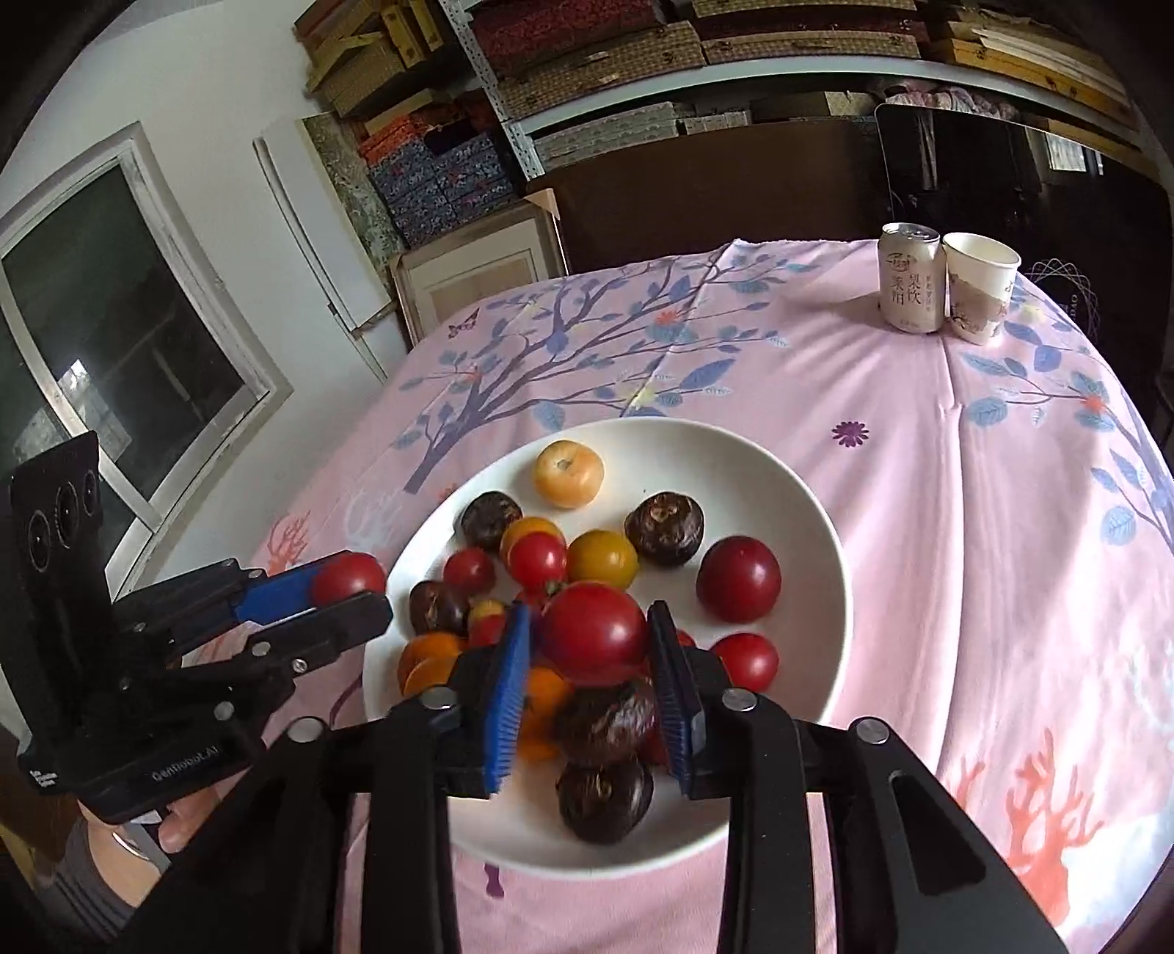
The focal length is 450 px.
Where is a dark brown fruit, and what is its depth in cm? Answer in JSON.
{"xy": [666, 528], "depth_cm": 22.9}
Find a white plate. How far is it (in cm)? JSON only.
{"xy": [743, 488], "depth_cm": 23.7}
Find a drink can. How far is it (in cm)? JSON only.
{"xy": [910, 253], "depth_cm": 25.6}
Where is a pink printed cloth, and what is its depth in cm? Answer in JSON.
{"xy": [963, 571], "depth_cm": 17.2}
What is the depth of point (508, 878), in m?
0.15
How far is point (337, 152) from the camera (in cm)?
102.7
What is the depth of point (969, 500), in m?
0.19
